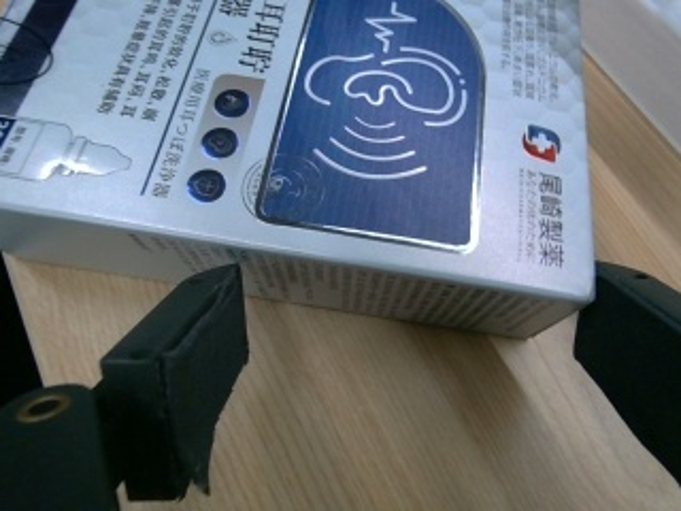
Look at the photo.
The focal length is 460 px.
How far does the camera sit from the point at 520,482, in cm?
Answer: approx. 10.7 cm
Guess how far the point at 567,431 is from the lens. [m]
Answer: approx. 0.113 m
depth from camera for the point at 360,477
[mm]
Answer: approx. 107 mm
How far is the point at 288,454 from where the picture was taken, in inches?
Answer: approx. 4.3 in
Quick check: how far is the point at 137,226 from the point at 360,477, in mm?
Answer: approx. 74 mm
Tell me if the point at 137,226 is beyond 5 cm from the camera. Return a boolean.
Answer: true
